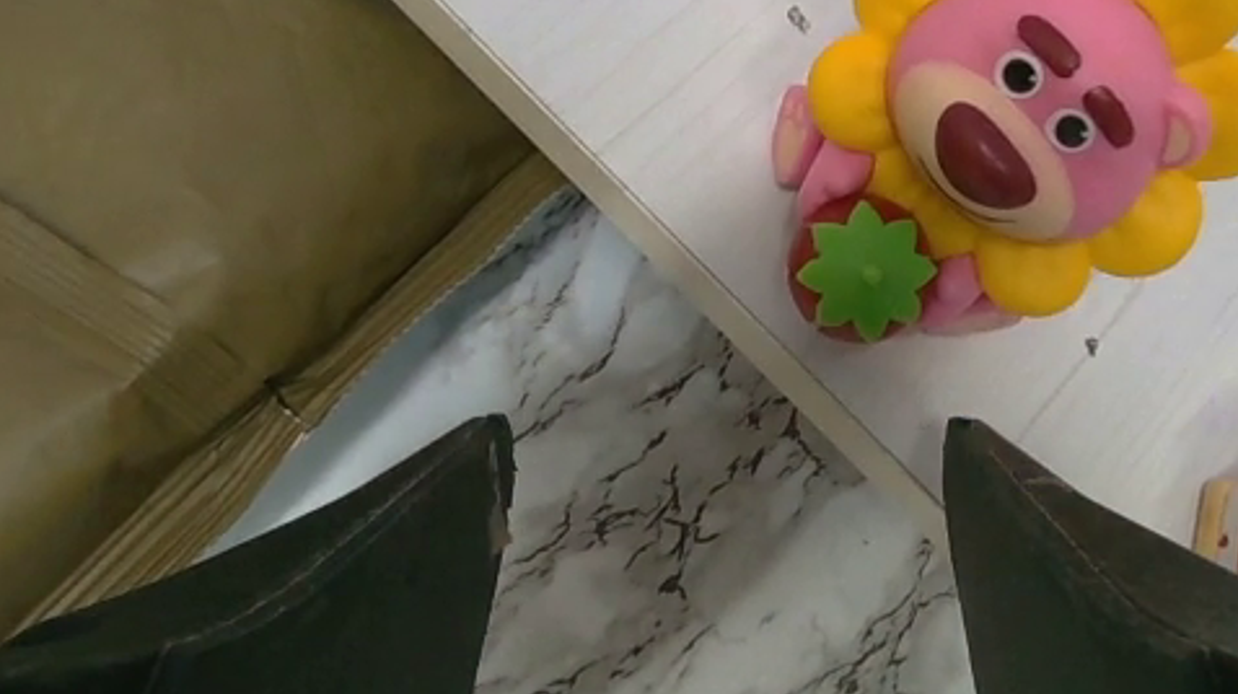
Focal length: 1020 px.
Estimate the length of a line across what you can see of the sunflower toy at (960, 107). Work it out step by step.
Physical size ~ 6.7 cm
Opposite edges: (776, 157), (1236, 33)
Apparent size = sqrt((1236 - 776)**2 + (157 - 33)**2) = 476 px
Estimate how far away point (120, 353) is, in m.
0.15
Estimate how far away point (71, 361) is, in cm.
14.5
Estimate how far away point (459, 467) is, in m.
0.13
